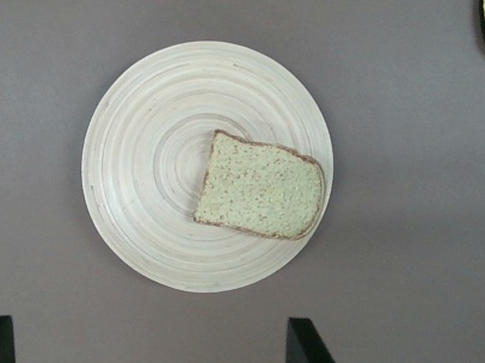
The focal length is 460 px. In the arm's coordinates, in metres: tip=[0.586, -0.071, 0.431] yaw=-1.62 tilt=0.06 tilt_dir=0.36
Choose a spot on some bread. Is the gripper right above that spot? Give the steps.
Bread: at (262, 188)
Going straight down, the gripper lands at: (179, 207)
Offset right in the picture ≈ 0.100 m
Offset up in the picture ≈ 0.026 m
Picture right, in the arm's axes = (cos(yaw), sin(yaw)) = (cos(-1.62), sin(-1.62)) = (-0.049, -0.999)
Picture up, in the arm's axes = (-sin(yaw), cos(yaw)) = (0.999, -0.049)
Move = offset right · picture right + offset up · picture up = 0.100 · (-0.049, -0.999) + 0.026 · (0.999, -0.049) = (0.021, -0.101) m
New position = tip + move = (0.586, -0.071) + (0.021, -0.101) = (0.607, -0.172) m
Length of the move = √(0.021² + (-0.101)²) = 0.103 m
Lined up (within 0.02 m)? 0.103 ≥ 0.02, so no
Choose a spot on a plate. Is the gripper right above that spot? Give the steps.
Plate: at (158, 116)
Going straight down, the gripper lands at: (179, 207)
Offset right in the picture ≈ -0.025 m
Offset up in the picture ≈ 0.115 m
Picture right, in the arm's axes = (cos(yaw), sin(yaw)) = (cos(-1.62), sin(-1.62)) = (-0.049, -0.999)
Picture up, in the arm's axes = (-sin(yaw), cos(yaw)) = (0.999, -0.049)
Move = offset right · picture right + offset up · picture up = -0.025 · (-0.049, -0.999) + 0.115 · (0.999, -0.049) = (0.116, 0.019) m
New position = tip + move = (0.586, -0.071) + (0.116, 0.019) = (0.702, -0.052) m
Length of the move = √(0.116² + 0.019²) = 0.118 m
Lined up (within 0.02 m)? 0.118 ≥ 0.02, so no
